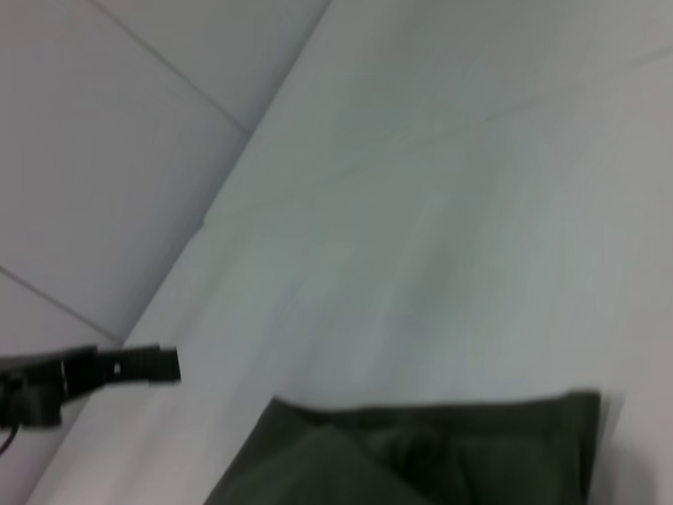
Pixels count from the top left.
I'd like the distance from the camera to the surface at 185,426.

Around 25.8 in.

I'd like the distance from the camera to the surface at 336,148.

Around 31.5 in.

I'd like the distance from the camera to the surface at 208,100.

Around 43.0 in.

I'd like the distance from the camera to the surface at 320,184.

Around 30.3 in.

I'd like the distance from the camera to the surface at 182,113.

Around 42.0 in.

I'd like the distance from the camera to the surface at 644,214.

Around 15.2 in.

